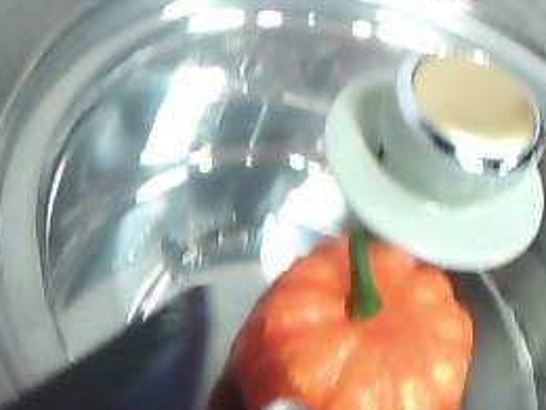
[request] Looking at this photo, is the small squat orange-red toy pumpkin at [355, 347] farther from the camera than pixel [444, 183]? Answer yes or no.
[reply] yes
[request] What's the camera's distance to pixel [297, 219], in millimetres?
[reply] Approximately 402 millimetres.
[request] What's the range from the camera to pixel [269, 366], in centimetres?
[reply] Its depth is about 31.0 centimetres.
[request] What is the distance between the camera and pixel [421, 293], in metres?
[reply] Pixel [421, 293] sits about 0.329 metres away.
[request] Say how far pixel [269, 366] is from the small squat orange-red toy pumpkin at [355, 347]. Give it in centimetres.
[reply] approx 2.8 centimetres
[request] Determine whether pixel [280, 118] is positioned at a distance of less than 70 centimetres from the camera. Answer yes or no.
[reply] yes
